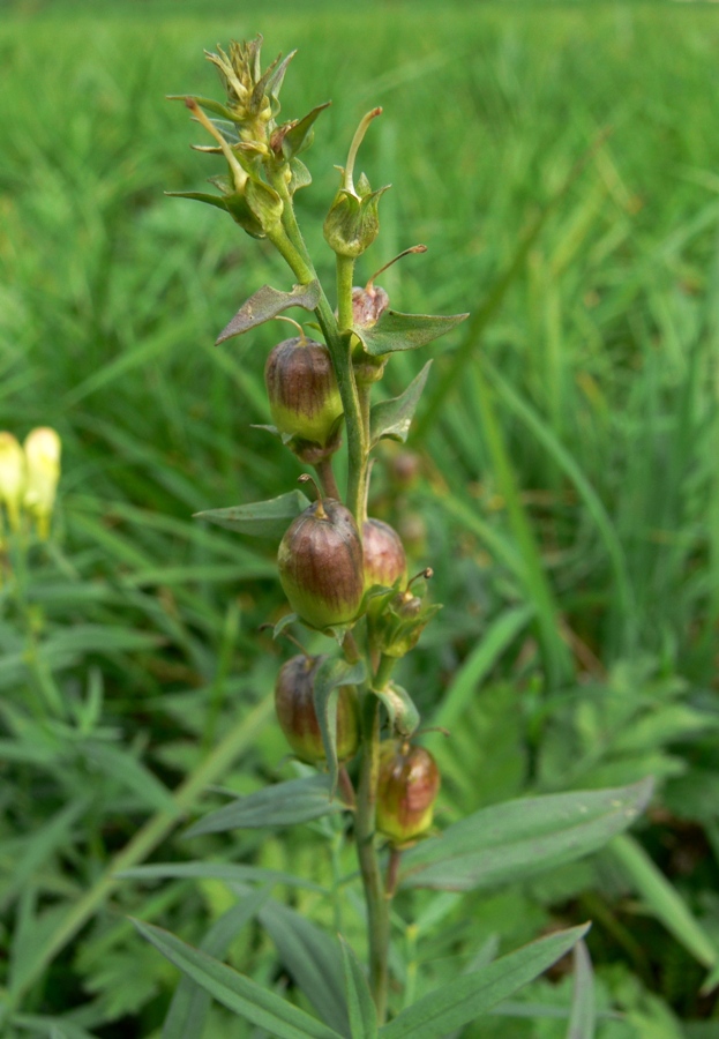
**Which of the two, the lance-shaped leaf at 523,837 or the yellow flower at 42,475, is further from the camera?**
the yellow flower

**How much farther off is the surface at 39,496 than the round seed pod at 323,565?**
114mm

**nearer the camera? the surface at 214,486 or the green stem at 358,505**
the green stem at 358,505

**I want to know how far the green stem at 358,505 is from the lance-shaped leaf at 523,837.**
44mm

**how far away is the surface at 381,602 from the camera in this shot**
154mm

